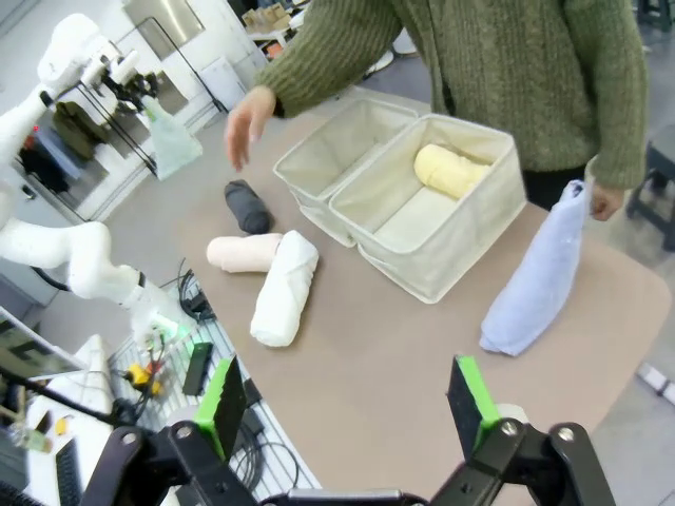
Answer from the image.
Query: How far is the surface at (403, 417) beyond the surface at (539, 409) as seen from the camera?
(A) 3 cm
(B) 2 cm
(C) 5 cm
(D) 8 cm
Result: (D)
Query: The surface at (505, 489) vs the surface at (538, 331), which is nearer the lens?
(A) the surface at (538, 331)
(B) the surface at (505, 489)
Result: (B)
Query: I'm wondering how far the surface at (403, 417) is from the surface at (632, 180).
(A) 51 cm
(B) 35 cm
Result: (A)
